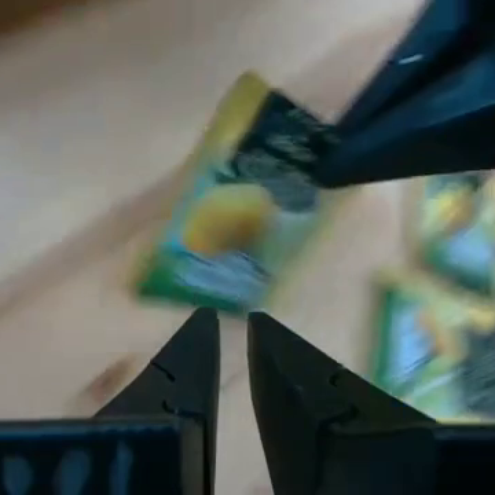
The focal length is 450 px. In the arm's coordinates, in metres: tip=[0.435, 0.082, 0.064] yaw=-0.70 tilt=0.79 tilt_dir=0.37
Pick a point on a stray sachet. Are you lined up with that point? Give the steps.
Stray sachet: pixel (238, 164)
Going straight down, the gripper lands at: (161, 349)
Gap right in the picture ≈ 0.003 m
Gap up in the picture ≈ 0.047 m
Picture right, in the arm's axes = (cos(yaw), sin(yaw)) = (cos(-0.70), sin(-0.70)) = (0.765, -0.644)
Picture up, in the arm's axes = (-sin(yaw), cos(yaw)) = (0.644, 0.765)
Move = gap right × picture right + gap up × picture up = 0.003 × (0.765, -0.644) + 0.047 × (0.644, 0.765) = (0.033, 0.034) m
Target = tip + move = (0.435, 0.082) + (0.033, 0.034) = (0.468, 0.116) m
Distance to move = √(0.033² + 0.034²) = 0.047 m
Lined up (within 0.02 m)? 0.047 ≥ 0.02, so no
